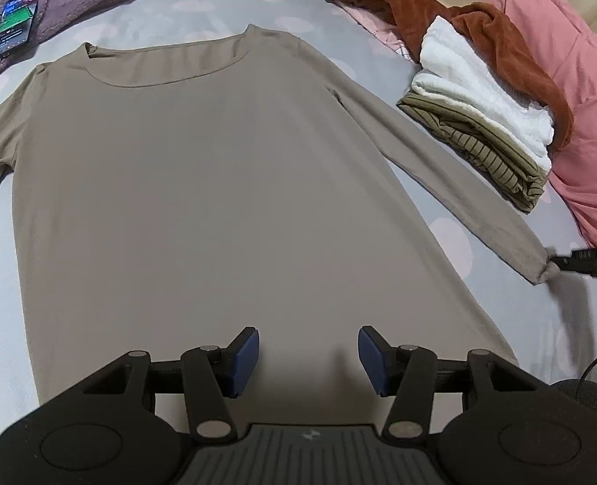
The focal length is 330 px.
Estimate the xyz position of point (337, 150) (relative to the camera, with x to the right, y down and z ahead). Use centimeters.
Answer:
(3.9, -9.3, 31.9)

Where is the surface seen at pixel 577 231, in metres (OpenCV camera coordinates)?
(0.528, -0.028, 0.454)

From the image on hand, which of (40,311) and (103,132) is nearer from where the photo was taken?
(40,311)

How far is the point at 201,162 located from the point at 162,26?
1.007 ft

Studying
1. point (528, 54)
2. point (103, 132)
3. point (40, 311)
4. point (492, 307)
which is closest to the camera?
point (40, 311)

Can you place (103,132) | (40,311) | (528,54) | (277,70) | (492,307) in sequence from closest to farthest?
(40,311)
(103,132)
(492,307)
(277,70)
(528,54)

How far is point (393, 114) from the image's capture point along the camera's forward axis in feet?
1.275

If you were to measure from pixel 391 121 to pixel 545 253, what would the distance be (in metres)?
0.286

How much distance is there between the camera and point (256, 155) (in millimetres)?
287

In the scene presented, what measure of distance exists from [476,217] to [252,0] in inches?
21.98

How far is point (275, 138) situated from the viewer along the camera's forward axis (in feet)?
1.001

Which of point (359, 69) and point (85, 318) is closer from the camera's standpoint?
point (85, 318)

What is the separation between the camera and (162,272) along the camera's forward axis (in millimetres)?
213

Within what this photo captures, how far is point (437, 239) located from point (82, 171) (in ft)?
1.131

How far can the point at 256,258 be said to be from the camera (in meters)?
0.240

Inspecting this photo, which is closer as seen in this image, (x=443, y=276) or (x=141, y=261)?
(x=141, y=261)

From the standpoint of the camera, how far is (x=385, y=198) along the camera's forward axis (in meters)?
0.308

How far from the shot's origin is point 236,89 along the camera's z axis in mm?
329

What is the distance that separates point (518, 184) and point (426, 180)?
164 mm

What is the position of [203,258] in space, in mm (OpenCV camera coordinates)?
(-68, 11, 228)

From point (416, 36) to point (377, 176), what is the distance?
1.385 feet

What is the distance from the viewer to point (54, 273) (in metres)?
0.188

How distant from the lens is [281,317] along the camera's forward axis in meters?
0.224
